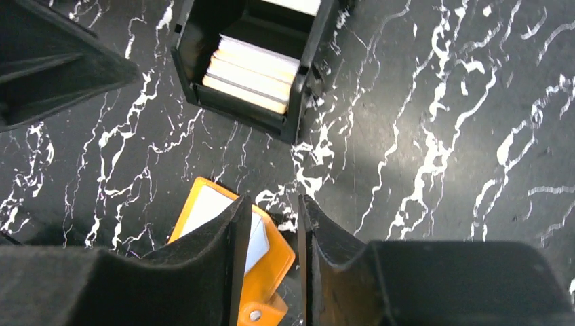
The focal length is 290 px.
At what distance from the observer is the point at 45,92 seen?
0.505 ft

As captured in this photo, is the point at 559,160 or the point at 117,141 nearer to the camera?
the point at 559,160

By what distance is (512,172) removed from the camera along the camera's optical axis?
0.832ft

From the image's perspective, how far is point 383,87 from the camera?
0.908ft

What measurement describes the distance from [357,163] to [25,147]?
0.433 m

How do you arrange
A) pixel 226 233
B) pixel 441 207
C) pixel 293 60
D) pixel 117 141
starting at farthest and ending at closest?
1. pixel 117 141
2. pixel 441 207
3. pixel 293 60
4. pixel 226 233

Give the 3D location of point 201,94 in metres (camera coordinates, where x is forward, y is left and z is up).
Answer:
(0.278, 0.082, 0.068)

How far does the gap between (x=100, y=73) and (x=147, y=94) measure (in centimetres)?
18.0

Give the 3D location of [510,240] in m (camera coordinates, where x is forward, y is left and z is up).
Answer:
(0.256, -0.196, -0.065)

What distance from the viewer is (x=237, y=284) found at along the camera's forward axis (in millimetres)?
126

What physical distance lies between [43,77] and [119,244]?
264 millimetres

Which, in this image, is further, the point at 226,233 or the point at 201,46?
the point at 201,46

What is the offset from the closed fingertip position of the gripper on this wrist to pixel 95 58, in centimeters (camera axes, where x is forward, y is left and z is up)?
(1.6, 10.1, 7.9)

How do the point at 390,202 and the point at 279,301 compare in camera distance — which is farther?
the point at 390,202

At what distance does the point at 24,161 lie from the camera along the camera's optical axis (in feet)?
1.284

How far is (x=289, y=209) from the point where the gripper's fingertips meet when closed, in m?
0.157

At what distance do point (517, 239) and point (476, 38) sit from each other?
0.590 ft

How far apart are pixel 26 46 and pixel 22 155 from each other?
0.344 m

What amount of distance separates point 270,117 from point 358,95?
3.52 inches

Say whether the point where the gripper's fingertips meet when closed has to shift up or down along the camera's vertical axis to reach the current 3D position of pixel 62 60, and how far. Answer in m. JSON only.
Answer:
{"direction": "up", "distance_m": 0.073}

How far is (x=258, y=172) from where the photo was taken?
0.311m

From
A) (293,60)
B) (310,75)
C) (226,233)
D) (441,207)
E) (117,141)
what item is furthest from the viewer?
(117,141)

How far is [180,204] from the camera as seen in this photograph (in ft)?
1.099

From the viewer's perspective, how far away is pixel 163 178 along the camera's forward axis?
0.339 meters

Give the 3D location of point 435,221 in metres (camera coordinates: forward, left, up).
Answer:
(0.270, -0.137, -0.051)

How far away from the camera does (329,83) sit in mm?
289

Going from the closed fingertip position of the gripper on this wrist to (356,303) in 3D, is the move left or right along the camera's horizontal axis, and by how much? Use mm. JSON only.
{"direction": "right", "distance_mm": 20}
